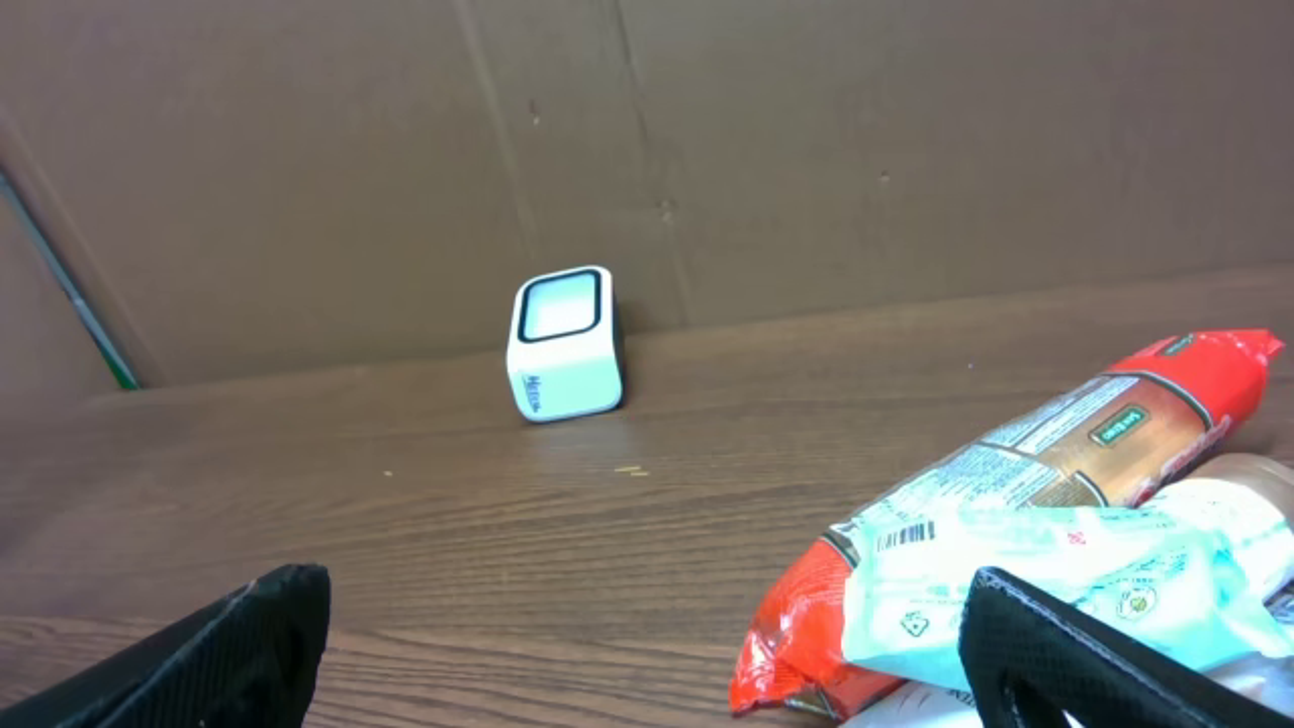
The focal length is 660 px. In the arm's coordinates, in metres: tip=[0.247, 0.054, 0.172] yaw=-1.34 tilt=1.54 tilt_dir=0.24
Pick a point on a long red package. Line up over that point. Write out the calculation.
Long red package: pixel (1121, 433)
Going straight down, the gripper lands: below the picture
Offset right in the picture ≈ 0.190 m
Offset up in the picture ≈ 0.179 m
Picture right, in the arm's axes = (cos(yaw), sin(yaw)) = (cos(-1.34), sin(-1.34)) = (0.229, -0.973)
Picture up, in the arm's axes = (-sin(yaw), cos(yaw)) = (0.973, 0.229)
Move = offset right * picture right + offset up * picture up = 0.190 * (0.229, -0.973) + 0.179 * (0.973, 0.229) = (0.218, -0.144) m
Goal = tip + move = (0.247, 0.054) + (0.218, -0.144) = (0.465, -0.090) m
Length of the move = sqrt(0.218^2 + (-0.144)^2) = 0.261 m
Lined up to begin with (within 0.02 m)? 0.261 >= 0.02, so no
